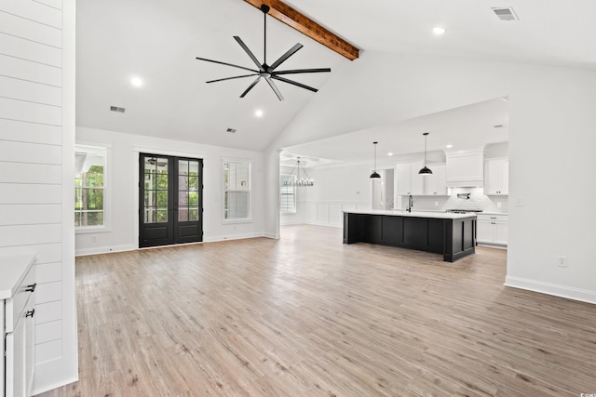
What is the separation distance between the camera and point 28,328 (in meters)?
1.55

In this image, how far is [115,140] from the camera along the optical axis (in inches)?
246

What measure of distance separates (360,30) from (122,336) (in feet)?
16.1

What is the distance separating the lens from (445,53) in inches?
163

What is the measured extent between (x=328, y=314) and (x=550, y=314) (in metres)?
2.40

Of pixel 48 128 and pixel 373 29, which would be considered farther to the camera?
pixel 373 29

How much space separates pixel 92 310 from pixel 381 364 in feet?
10.1

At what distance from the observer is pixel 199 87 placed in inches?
227

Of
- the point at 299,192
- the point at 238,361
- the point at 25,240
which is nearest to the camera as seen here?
the point at 25,240

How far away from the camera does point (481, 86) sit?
4.17m

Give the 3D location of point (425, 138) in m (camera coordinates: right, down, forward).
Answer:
(3.11, -1.48, 6.78)

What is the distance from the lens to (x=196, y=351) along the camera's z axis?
2256 millimetres

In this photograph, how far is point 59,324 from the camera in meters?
1.87

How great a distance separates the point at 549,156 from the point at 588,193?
0.60 metres

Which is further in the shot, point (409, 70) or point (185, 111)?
point (185, 111)

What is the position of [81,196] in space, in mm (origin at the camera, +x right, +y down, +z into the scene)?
(-4666, -40, 5973)

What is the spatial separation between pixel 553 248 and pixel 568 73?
2211mm

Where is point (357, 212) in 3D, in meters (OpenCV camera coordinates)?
(1.57, 0.37, 7.34)

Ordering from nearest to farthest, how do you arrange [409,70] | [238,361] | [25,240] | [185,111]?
[25,240]
[238,361]
[409,70]
[185,111]

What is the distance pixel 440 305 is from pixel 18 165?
400 centimetres

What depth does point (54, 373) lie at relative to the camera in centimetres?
186

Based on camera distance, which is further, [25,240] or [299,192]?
[299,192]

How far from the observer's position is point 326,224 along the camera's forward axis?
12336 mm
